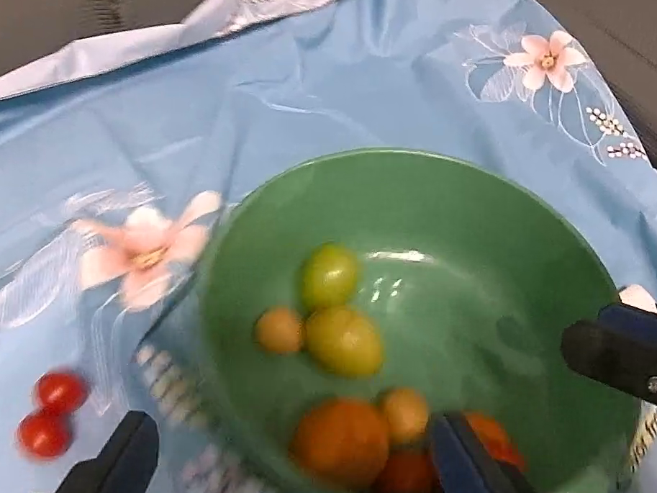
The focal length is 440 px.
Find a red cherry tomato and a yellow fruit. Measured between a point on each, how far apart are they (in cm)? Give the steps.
Red cherry tomato: pixel (61, 393), depth: about 20.9 cm
Yellow fruit: pixel (345, 344), depth: about 22.4 cm
Offset across the image: about 15.3 cm
Depth offset = 22.4 - 20.9 = 1.5 cm
Distance = sqrt(offset across the image^2 + depth offset^2) = sqrt(15.3^2 + 1.5^2) = 15.4 cm
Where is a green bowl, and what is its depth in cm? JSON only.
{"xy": [473, 283], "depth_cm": 26.9}
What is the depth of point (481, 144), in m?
0.409
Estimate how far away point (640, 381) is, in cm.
10.7
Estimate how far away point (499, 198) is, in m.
0.239
